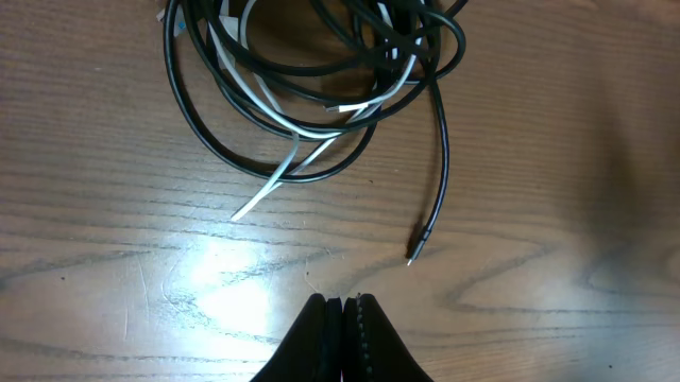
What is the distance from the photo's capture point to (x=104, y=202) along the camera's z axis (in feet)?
0.606

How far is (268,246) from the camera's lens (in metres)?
0.218

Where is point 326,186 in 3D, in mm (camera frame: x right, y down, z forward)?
(-10, -3, 217)

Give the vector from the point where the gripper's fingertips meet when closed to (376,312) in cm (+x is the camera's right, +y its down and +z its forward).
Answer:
(0.9, -0.6, -1.6)

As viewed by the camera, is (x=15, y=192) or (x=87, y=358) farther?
(x=87, y=358)

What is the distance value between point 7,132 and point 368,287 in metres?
0.220

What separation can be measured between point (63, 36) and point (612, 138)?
36.6cm

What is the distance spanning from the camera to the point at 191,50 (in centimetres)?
17.7

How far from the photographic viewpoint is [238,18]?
0.583 feet

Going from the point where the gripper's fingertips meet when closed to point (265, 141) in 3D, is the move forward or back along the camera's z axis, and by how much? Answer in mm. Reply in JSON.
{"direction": "forward", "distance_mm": 104}

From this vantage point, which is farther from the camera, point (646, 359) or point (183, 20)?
point (646, 359)

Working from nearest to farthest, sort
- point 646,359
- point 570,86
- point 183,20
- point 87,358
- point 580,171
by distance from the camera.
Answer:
1. point 183,20
2. point 87,358
3. point 570,86
4. point 580,171
5. point 646,359

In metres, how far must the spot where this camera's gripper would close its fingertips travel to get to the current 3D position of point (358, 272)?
0.148

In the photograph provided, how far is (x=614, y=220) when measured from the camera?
0.300 m

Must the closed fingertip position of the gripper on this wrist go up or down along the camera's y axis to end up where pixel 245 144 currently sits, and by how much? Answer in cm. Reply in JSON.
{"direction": "up", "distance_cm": 6.0}

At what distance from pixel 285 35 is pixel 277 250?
0.128 metres

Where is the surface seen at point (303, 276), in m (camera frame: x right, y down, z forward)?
(-0.026, 0.057, 0.230)

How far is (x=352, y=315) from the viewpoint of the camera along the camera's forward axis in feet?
0.266

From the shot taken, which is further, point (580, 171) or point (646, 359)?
point (646, 359)

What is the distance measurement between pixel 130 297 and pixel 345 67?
181mm

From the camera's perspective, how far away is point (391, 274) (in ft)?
0.819

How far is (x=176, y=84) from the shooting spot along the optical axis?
0.176m

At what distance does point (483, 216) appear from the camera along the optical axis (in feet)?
0.848

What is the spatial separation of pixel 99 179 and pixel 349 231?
146 mm

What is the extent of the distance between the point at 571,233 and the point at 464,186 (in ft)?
0.398

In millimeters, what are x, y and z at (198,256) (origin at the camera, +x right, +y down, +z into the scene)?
(-87, 39, 207)

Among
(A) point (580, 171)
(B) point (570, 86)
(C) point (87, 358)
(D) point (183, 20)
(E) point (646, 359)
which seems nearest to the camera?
(D) point (183, 20)
